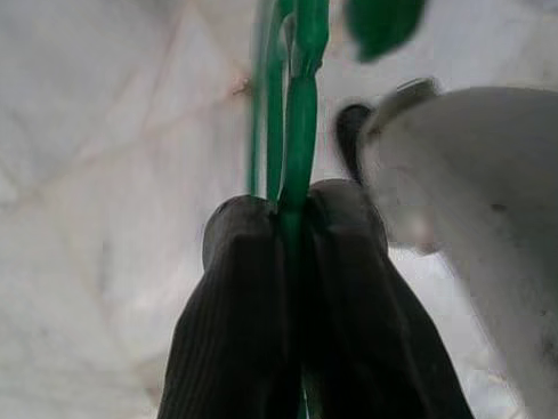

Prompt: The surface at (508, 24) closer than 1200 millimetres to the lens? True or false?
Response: true

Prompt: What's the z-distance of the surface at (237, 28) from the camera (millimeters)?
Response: 578

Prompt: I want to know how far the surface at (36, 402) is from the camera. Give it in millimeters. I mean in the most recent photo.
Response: 787

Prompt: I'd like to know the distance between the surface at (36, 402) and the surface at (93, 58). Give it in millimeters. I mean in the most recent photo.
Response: 587

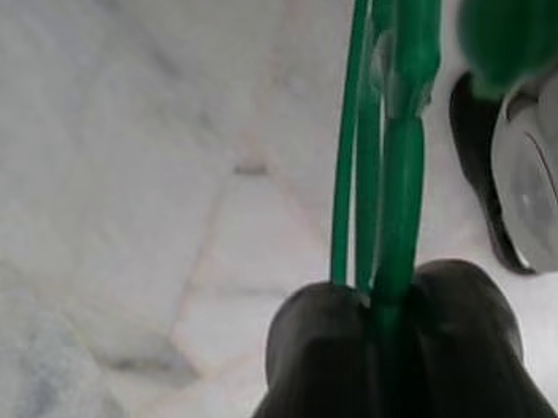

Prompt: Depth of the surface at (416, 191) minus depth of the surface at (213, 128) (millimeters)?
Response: -555

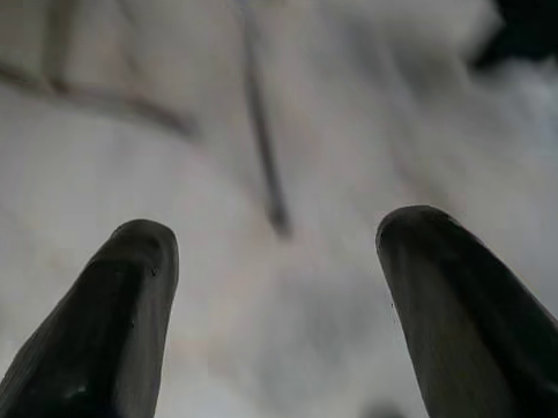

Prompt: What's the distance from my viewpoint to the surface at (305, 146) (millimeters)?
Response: 808

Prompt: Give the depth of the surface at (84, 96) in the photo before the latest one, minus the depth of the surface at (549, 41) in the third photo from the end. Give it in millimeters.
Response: 102

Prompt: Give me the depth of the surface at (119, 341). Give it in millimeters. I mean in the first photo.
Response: 727

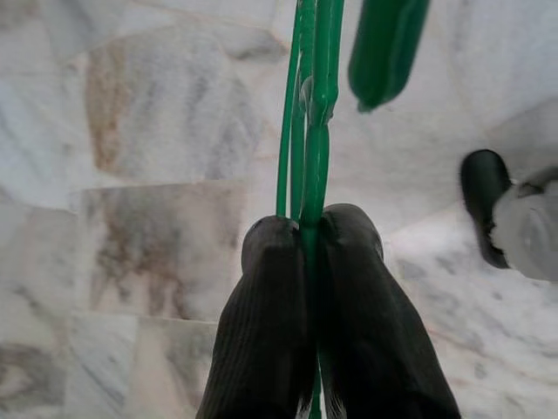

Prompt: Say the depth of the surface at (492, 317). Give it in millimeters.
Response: 616

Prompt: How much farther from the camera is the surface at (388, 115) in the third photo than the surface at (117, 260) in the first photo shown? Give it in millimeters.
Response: 138

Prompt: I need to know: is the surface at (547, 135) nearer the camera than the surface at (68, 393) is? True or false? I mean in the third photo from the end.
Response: true

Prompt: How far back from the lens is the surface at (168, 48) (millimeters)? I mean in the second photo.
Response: 634

